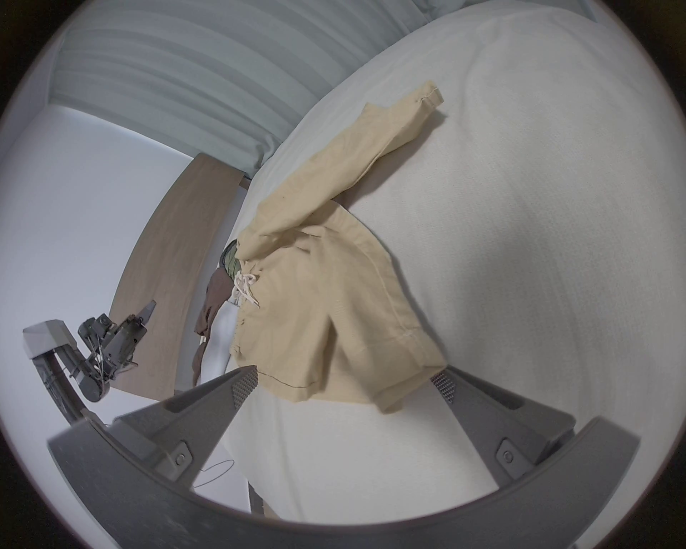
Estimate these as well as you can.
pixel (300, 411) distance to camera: 15.8 cm
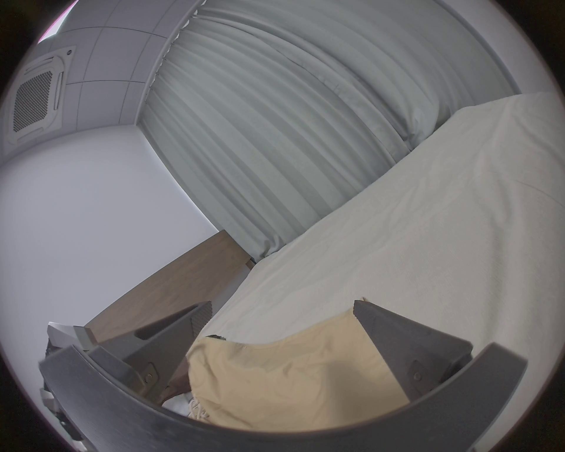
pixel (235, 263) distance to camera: 129.5 cm
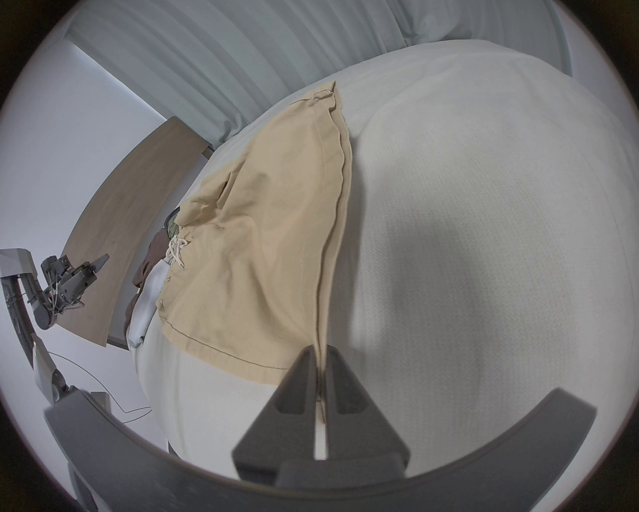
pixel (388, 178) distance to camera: 12.3 cm
